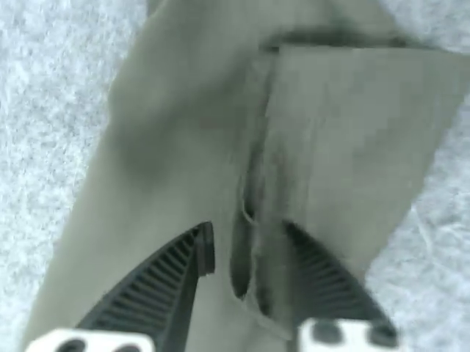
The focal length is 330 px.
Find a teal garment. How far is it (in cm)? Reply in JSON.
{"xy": [311, 89], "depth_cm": 13.7}
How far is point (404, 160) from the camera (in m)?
0.136
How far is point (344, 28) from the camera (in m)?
0.135
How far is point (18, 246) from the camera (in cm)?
18.7
